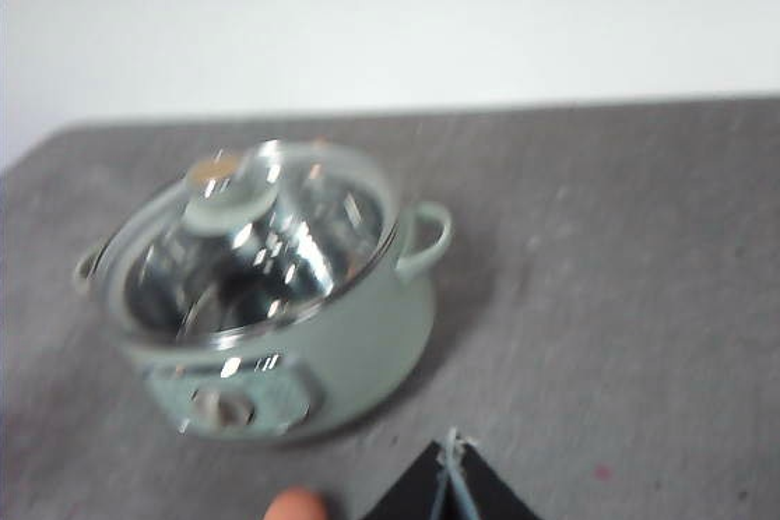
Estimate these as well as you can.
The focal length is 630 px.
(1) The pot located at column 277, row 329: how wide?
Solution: 23 cm
